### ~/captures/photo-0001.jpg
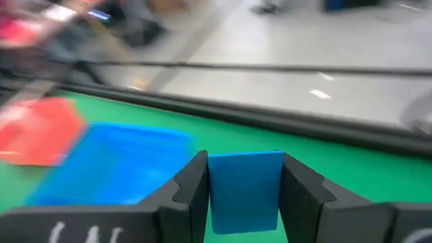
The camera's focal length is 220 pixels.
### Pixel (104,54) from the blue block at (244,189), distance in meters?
The blue block at (244,189) lies at a distance from pixel (104,54) of about 3.56m.

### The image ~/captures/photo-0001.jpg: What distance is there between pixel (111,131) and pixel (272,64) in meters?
In the real scene, pixel (111,131) and pixel (272,64) are separated by 1.67m, point to point.

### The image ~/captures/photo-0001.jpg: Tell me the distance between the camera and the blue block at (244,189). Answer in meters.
Seen from the camera, the blue block at (244,189) lies at a depth of 0.09m.

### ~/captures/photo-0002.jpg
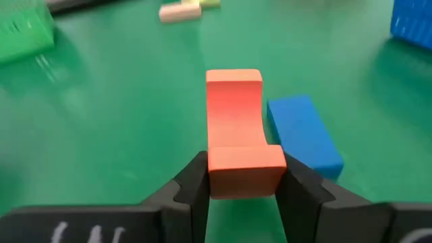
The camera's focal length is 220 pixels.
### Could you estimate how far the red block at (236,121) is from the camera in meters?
The red block at (236,121) has a depth from the camera of 0.11m.

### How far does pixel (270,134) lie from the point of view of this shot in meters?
From the look of it, pixel (270,134) is 0.15m from the camera.

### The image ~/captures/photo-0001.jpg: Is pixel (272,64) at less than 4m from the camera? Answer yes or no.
Yes.

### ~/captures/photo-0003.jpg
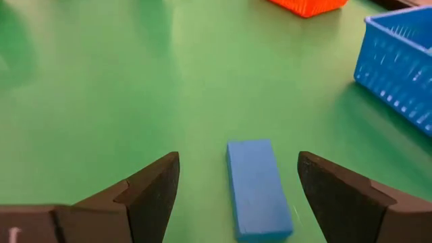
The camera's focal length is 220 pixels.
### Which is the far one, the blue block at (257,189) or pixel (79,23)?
Given the blue block at (257,189) and pixel (79,23), the farther one from the lens is pixel (79,23).

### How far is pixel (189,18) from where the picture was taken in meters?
From where the picture was taken, pixel (189,18) is about 0.31m away.

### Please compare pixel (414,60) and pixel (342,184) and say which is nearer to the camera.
Between pixel (414,60) and pixel (342,184), the one that comes first in depth is pixel (342,184).

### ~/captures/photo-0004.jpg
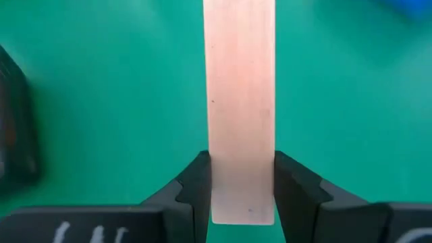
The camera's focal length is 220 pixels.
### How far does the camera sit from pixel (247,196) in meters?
Relative to the camera, pixel (247,196) sits at a depth of 0.10m.

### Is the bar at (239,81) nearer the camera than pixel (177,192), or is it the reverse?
The nearer to the camera, of the bar at (239,81) and pixel (177,192), is pixel (177,192).

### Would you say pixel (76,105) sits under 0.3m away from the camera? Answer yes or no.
Yes.

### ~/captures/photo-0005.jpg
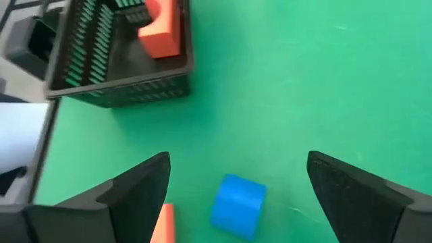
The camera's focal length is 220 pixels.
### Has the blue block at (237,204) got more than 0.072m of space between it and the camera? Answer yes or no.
Yes.

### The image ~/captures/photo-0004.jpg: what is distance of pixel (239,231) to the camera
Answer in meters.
The distance from the camera to pixel (239,231) is 0.16m.

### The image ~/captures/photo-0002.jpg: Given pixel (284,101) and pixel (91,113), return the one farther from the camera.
For pixel (284,101) versus pixel (91,113), the deeper object is pixel (91,113).

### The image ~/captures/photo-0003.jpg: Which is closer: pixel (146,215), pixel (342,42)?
Checking pixel (146,215) against pixel (342,42), the one with less depth is pixel (146,215).

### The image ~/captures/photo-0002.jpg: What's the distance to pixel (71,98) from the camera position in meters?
The z-distance from the camera to pixel (71,98) is 0.22m.

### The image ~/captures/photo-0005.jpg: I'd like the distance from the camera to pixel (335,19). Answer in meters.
The distance between the lens and pixel (335,19) is 0.21m.

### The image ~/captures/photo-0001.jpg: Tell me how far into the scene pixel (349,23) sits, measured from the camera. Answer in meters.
The distance from the camera to pixel (349,23) is 1.77m.

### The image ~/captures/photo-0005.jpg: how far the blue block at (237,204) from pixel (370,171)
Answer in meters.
The segment joining the blue block at (237,204) and pixel (370,171) has a length of 0.10m.

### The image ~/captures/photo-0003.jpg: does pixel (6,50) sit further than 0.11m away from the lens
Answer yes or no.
Yes.

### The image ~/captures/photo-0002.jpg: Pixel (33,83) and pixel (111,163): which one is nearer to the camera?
Comparing pixel (33,83) with pixel (111,163), the nearer to the camera is pixel (111,163).

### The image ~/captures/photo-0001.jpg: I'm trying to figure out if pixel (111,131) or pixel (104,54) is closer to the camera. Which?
Of pixel (104,54) and pixel (111,131), the one nearer the lens is pixel (111,131).

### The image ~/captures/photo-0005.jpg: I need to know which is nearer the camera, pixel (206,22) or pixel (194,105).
When pixel (206,22) and pixel (194,105) are compared by distance to the camera, the closer is pixel (194,105).

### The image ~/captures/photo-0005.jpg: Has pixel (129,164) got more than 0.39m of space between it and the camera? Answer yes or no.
No.

